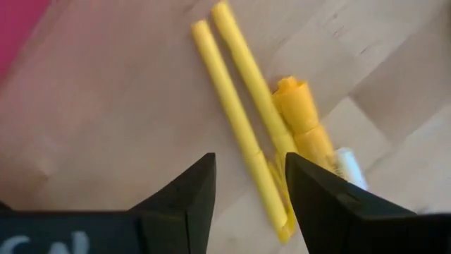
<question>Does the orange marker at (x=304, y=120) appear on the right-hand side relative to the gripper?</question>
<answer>yes</answer>
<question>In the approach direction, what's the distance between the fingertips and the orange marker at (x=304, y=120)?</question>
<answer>approx. 16 mm</answer>
